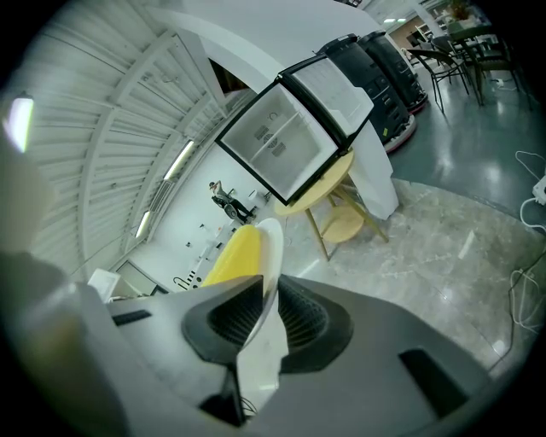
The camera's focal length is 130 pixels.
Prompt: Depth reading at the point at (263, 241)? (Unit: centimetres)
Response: 14.4 cm.

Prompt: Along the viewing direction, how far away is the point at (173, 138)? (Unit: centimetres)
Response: 220.5 cm.

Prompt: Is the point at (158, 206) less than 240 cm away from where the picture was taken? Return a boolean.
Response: False

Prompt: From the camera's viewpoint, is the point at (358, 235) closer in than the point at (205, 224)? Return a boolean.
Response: True

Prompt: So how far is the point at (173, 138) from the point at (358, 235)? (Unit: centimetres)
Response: 373.4 cm.

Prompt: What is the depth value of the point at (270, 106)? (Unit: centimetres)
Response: 59.1 cm.

